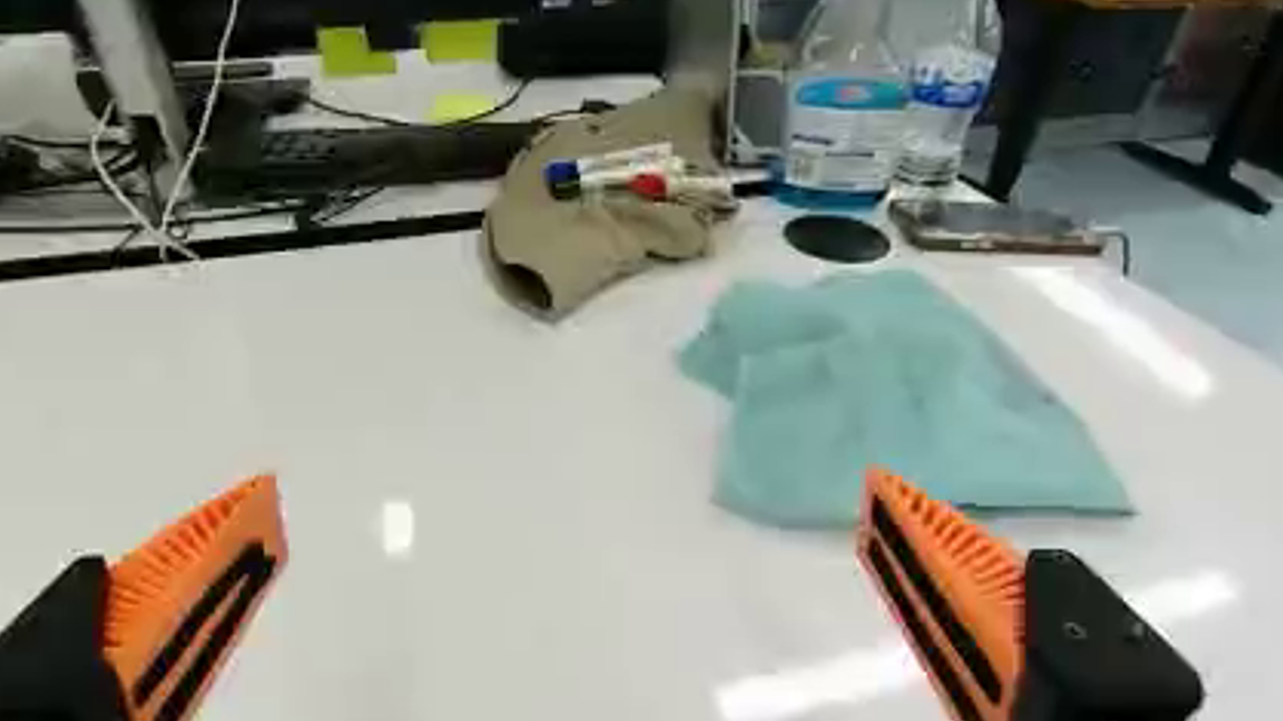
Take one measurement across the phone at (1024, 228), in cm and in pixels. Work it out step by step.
Real span ≈ 16.7 cm
Endpoints: (900, 224), (1093, 231)
Apparent span = √((1093 − 900)² + (231 − 224)²) = 193 px
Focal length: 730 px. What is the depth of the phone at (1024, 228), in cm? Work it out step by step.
Depth = focal length × real span ÷ apparent span = 730 × 16.7 ÷ 193 = 63.2 cm
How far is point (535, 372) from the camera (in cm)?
48.4
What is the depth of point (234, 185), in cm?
68.2
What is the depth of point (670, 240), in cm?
60.2
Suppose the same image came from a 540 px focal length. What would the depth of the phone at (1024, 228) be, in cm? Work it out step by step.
Depth = focal length × real span ÷ apparent span = 540 × 16.7 ÷ 193 = 46.7 cm
